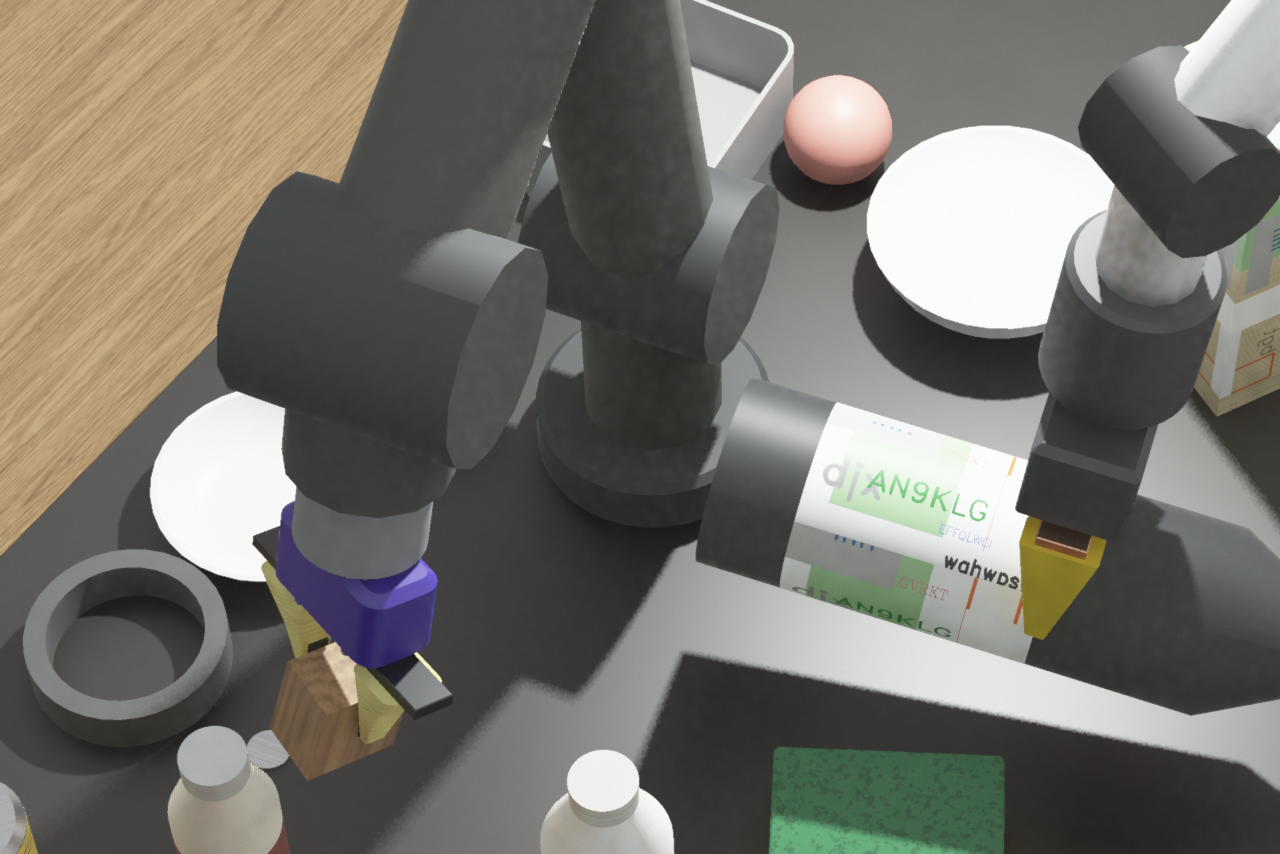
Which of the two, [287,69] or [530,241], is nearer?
[530,241]

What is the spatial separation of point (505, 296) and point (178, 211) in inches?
69.19

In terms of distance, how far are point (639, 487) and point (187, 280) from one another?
1.318 m

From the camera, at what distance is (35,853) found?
63.73 inches

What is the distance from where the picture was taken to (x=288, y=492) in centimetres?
185.5

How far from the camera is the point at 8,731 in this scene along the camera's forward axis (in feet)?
5.842

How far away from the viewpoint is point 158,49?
3225mm

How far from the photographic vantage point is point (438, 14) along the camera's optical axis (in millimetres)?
1418

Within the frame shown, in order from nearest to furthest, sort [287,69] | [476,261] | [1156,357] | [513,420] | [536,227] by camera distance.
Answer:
[476,261], [1156,357], [536,227], [513,420], [287,69]

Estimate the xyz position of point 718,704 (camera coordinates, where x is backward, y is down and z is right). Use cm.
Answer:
(-178.0, 13.1, 3.7)

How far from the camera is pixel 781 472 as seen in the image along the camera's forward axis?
1663mm

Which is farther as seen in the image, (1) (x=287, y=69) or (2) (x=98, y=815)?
(1) (x=287, y=69)

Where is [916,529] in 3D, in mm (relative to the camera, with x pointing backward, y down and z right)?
(-1655, 45, 122)

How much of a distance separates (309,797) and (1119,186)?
52.6 cm

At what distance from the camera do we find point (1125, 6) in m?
2.041

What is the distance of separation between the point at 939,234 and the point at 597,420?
0.750 feet

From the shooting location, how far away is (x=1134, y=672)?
165.6 centimetres
